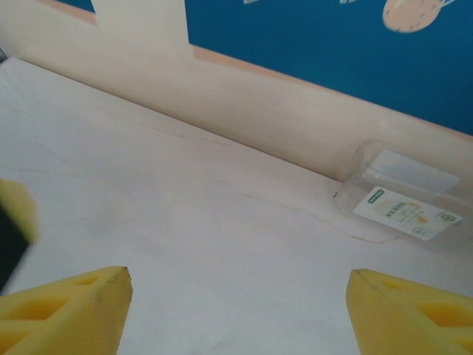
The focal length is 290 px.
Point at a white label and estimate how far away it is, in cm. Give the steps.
Position in the image: (406, 213)
Endpoints: (364, 199), (445, 229)
Apparent size = sqrt((445 - 364)^2 + (229 - 199)^2) = 86 px
Actual size ≈ 8.6 cm
Depth = focal length * actual size / apparent size = 290 * 8.6 / 86 = 29.0 cm
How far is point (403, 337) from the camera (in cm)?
6.3
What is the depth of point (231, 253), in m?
0.33
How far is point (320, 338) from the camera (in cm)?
28.6
